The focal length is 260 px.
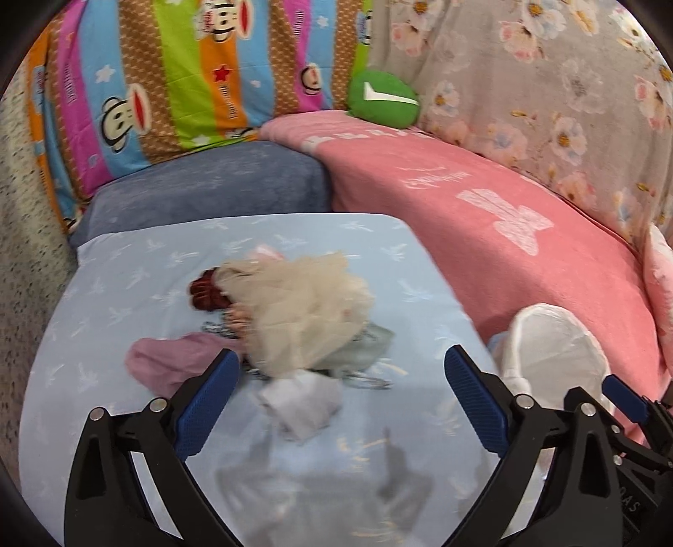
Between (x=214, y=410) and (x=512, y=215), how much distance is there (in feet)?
2.063

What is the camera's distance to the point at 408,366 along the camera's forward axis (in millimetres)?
260

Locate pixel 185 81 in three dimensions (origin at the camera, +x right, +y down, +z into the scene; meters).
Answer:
(-0.497, -0.613, 0.533)

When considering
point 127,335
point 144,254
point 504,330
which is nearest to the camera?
point 127,335

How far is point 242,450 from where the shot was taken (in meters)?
0.176

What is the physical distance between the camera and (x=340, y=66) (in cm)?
88.2

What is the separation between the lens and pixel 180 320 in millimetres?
267

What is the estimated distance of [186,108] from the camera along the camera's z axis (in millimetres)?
605

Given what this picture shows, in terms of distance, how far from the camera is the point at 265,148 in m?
0.807

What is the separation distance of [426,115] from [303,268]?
1.161 metres

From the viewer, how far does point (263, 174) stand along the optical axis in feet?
2.124

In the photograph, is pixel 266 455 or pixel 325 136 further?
pixel 325 136

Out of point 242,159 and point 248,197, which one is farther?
point 242,159

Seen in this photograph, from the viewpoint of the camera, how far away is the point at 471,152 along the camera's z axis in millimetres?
931

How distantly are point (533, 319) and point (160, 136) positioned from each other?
108.7 centimetres

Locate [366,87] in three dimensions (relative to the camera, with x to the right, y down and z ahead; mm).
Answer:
(110, -871, 969)

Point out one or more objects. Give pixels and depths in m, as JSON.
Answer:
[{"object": "light blue cushion", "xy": [125, 260], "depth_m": 0.334}, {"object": "pale green scrap", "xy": [372, 342], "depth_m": 0.267}, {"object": "pink rag", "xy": [167, 362], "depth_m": 0.159}, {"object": "bin", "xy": [543, 308], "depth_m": 0.319}, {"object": "crumpled white tissue", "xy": [302, 403], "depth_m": 0.178}]

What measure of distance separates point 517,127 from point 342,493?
1.154 m
